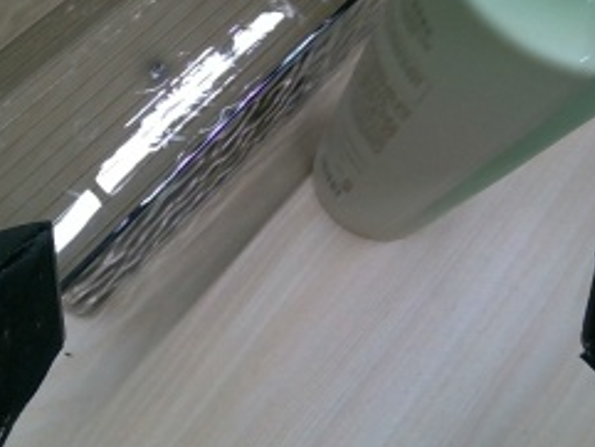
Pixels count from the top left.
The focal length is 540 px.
1. Between the bottle at x=504, y=75 and pixel x=588, y=225, which is at greater depth? Tell me briefly.
Given the bottle at x=504, y=75 and pixel x=588, y=225, the farther one from the lens is pixel x=588, y=225.
2. How far from the camera would you say pixel x=519, y=388 is? Tell me briefly.
Measured from the camera, pixel x=519, y=388 is 29.5 centimetres away.
3. Quick one: depth of pixel x=58, y=82? Tell me briefly.
Looking through the camera, pixel x=58, y=82 is about 30.1 centimetres away.
4. what's the real distance the bottle at x=504, y=75 to pixel x=588, y=225
Tell me briefly.
Between the bottle at x=504, y=75 and pixel x=588, y=225, the distance is 22.3 centimetres.
5. I want to know how far pixel x=374, y=428 is from the camera. Tell me briefly.
In camera coordinates, pixel x=374, y=428 has a depth of 27.8 centimetres.
6. What is the distance between the camera and pixel x=228, y=393? Tell me briefly.
From where the picture was taken, pixel x=228, y=393 is about 27.2 centimetres away.
7. Let me know the depth of pixel x=196, y=376. Tell me briefly.
Pixel x=196, y=376 lies at roughly 27.2 centimetres from the camera.
8. Guess how far pixel x=299, y=374 is from the lens. Tell me briefly.
The depth of pixel x=299, y=374 is 28.0 centimetres.
